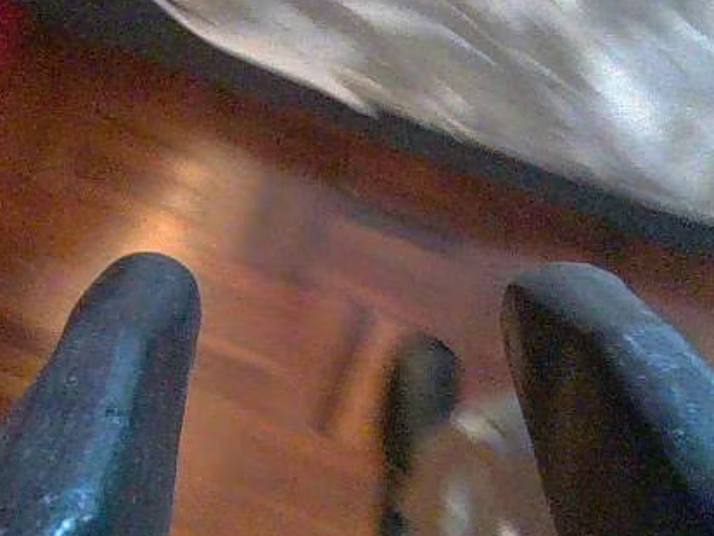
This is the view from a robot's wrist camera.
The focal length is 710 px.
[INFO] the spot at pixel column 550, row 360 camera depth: 90 mm
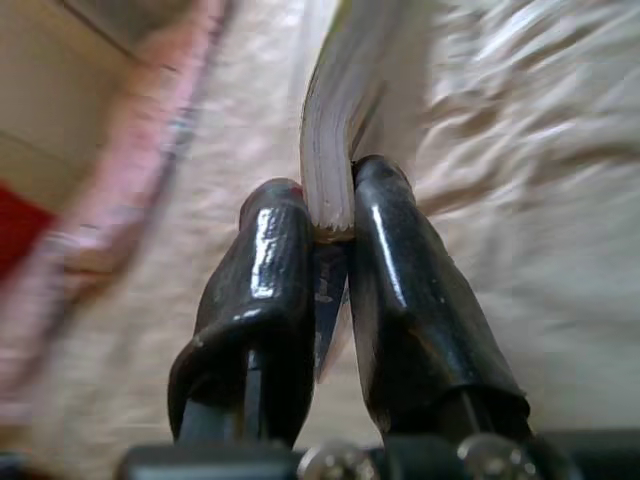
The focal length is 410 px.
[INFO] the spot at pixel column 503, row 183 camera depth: 315 mm
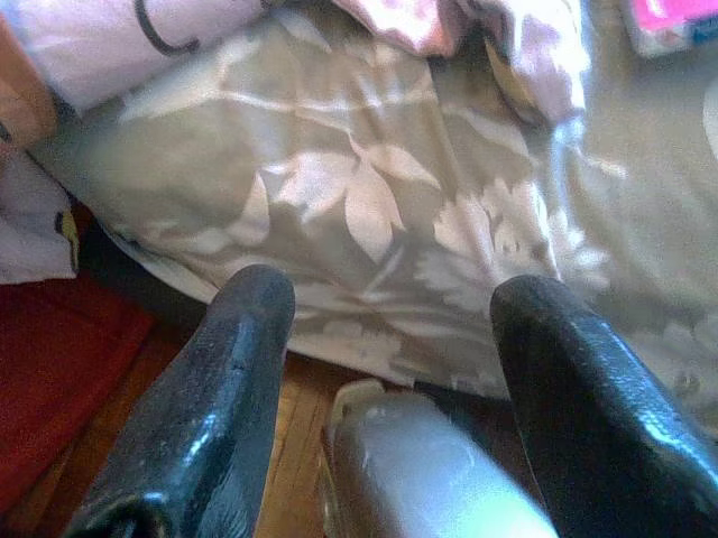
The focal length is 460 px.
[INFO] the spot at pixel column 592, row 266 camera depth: 212 mm
